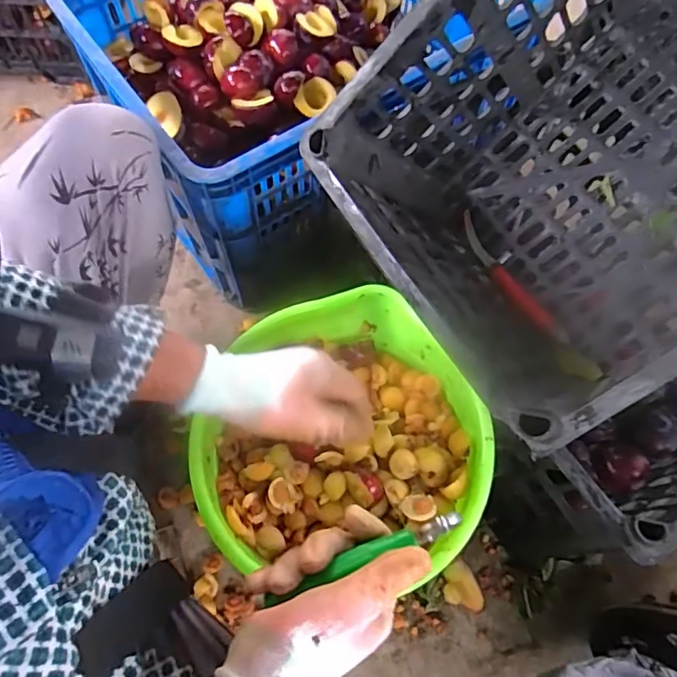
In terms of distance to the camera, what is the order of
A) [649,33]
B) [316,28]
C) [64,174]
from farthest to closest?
[316,28]
[649,33]
[64,174]

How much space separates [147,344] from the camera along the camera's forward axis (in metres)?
0.352

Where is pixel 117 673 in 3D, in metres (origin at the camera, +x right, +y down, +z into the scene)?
(-0.130, 0.197, 0.311)

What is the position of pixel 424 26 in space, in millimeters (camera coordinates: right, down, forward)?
(69, -251, 425)

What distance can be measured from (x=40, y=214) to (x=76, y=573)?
0.283 meters

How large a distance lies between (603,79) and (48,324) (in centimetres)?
60.0

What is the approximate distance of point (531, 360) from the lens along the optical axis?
51.1 cm

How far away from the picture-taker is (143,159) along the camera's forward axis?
49.0 cm

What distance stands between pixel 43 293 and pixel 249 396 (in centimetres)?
15.0

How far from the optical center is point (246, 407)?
384 mm

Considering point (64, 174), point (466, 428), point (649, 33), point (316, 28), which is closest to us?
point (64, 174)

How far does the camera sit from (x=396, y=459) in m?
0.493

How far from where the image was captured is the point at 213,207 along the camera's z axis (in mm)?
566

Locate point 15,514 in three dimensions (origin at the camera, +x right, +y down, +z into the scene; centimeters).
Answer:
(-16.9, 9.2, 27.6)

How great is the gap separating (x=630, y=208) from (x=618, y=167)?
4.7 centimetres

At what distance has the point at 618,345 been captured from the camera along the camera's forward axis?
0.578 metres

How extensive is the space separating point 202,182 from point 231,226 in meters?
0.096

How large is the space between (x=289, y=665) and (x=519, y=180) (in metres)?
0.561

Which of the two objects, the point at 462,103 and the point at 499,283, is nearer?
the point at 462,103

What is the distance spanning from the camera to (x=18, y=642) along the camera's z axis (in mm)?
248

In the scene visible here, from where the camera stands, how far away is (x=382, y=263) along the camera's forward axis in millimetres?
442

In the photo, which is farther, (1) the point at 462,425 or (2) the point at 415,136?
(2) the point at 415,136
